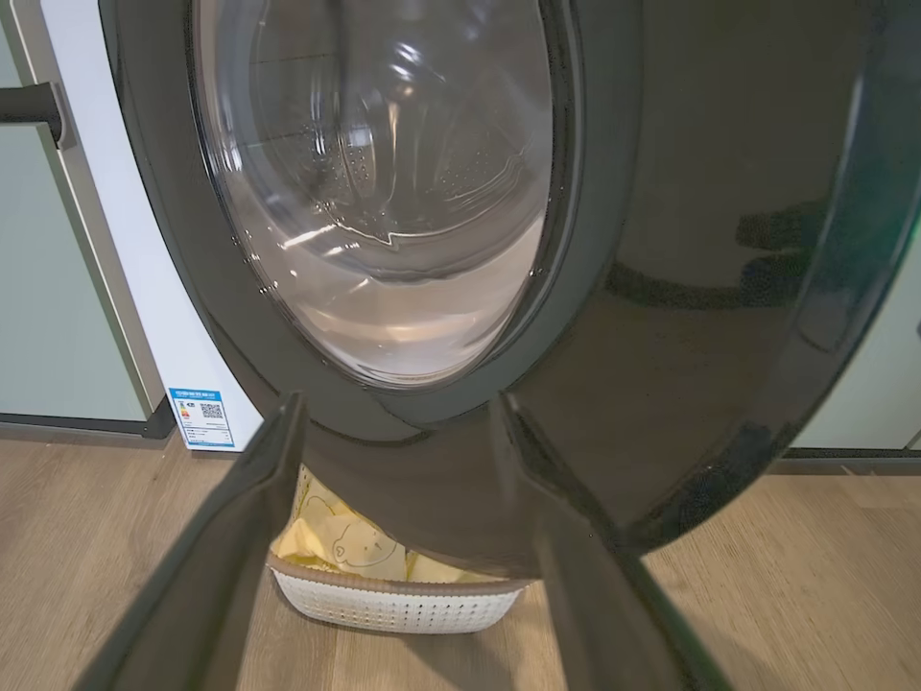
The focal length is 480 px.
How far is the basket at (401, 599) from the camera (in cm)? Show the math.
True span ≈ 22.2 cm
Edges: (280, 587), (506, 611)
Span in the image = sqrt((506 - 280)^2 + (611 - 587)^2) = 227 px
Depth = focal length * true span / span in the image = 480 * 22.2 / 227 = 46.9 cm
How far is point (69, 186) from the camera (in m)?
0.450
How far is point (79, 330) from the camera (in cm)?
55.5
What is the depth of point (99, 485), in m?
0.677
